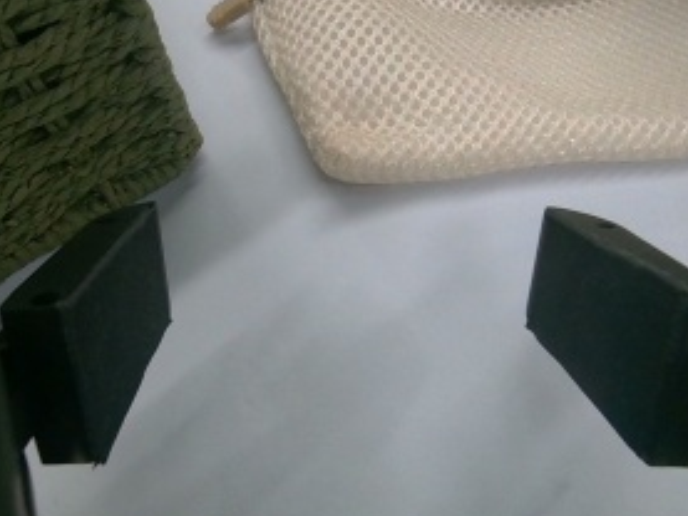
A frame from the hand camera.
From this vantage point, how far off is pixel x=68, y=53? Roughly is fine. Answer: 0.10 metres
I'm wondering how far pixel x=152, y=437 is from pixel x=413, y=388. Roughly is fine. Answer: 0.06 metres
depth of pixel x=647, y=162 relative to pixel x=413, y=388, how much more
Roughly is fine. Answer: 0.03 metres
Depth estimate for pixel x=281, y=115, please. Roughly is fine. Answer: 0.16 metres
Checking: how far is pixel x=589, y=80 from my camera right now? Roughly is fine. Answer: 0.16 metres
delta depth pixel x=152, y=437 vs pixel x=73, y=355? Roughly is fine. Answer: 0.05 metres
